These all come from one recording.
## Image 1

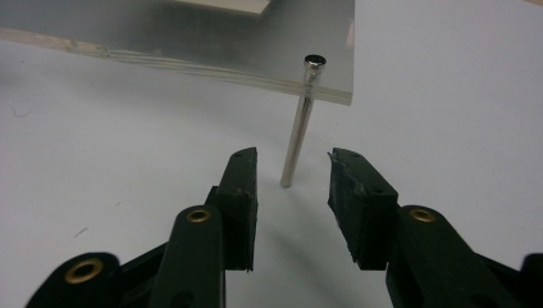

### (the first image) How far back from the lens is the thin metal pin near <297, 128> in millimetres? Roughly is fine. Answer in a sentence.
The camera is separated from the thin metal pin near <297, 128> by 119 millimetres.

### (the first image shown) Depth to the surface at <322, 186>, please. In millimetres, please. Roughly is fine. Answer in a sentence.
The estimated depth of the surface at <322, 186> from the camera is 149 millimetres.

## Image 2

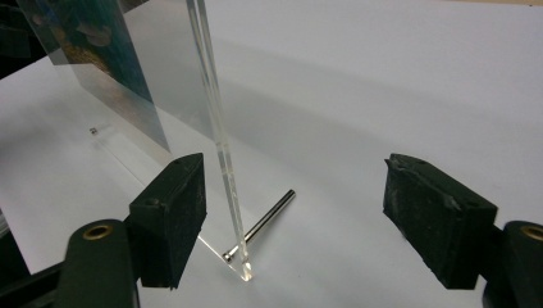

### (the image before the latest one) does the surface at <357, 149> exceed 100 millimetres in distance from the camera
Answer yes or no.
yes

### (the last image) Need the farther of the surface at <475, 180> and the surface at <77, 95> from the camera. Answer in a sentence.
Measured from the camera, the farther of the surface at <475, 180> and the surface at <77, 95> is the surface at <77, 95>.

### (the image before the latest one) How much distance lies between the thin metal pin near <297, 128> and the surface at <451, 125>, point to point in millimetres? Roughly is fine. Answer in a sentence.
The thin metal pin near <297, 128> and the surface at <451, 125> are 122 millimetres apart.

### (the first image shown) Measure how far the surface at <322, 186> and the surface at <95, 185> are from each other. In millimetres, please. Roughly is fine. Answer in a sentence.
Measured point to point, the surface at <322, 186> and the surface at <95, 185> are 119 millimetres apart.

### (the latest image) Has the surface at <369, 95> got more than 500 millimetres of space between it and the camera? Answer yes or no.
no

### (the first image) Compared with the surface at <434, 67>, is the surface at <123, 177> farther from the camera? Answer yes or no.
no

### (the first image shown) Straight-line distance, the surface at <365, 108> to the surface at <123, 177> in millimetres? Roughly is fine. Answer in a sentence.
From the surface at <365, 108> to the surface at <123, 177> it is 152 millimetres.

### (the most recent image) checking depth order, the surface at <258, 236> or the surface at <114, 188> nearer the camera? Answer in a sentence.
Comparing how far the surface at <258, 236> and the surface at <114, 188> are from the camera, the nearer is the surface at <258, 236>.

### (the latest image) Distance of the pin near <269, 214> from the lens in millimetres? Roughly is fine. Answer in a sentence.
The pin near <269, 214> lies at roughly 204 millimetres from the camera.

